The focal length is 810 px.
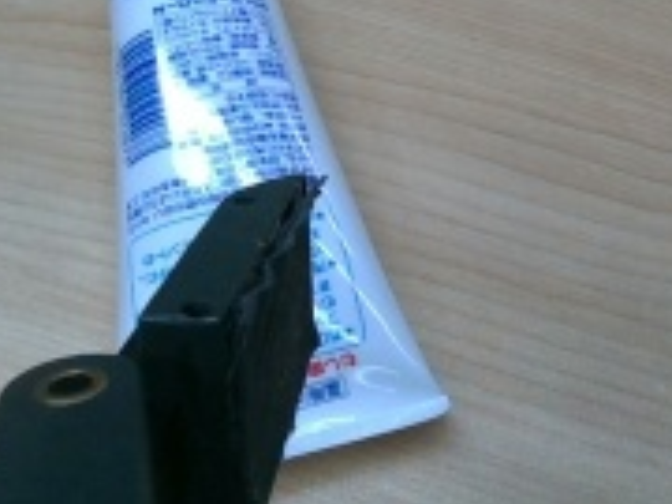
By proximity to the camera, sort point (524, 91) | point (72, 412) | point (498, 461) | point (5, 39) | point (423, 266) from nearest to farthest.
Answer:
1. point (72, 412)
2. point (498, 461)
3. point (423, 266)
4. point (524, 91)
5. point (5, 39)

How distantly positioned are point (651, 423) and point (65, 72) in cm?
17.2

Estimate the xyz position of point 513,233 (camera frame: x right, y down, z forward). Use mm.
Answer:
(40, -4, 179)

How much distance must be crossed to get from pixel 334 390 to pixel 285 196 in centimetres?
6.6

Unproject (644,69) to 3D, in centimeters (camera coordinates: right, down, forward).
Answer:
(8.1, -4.8, 20.2)

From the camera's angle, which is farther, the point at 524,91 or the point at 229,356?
the point at 524,91

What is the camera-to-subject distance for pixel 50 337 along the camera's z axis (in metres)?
0.180

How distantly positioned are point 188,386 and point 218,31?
0.401 feet

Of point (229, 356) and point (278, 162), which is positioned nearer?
point (229, 356)

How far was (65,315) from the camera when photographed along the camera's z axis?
0.182 m

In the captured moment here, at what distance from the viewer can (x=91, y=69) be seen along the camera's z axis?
0.740 ft

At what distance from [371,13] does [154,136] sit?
0.278ft

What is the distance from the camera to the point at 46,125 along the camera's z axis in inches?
8.50

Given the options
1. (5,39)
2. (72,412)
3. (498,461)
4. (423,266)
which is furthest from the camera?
(5,39)

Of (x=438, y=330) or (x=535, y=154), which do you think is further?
(x=535, y=154)

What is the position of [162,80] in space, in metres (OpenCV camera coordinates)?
(-0.036, -0.037, 0.175)

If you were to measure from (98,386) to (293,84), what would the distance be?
0.119 meters

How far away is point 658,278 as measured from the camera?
0.553ft

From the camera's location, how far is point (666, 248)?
0.564 ft

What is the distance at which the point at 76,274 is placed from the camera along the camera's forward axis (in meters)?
0.188

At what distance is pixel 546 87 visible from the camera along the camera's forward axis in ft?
0.665

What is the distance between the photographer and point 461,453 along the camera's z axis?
0.506 feet

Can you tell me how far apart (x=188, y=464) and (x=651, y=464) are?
10.3cm
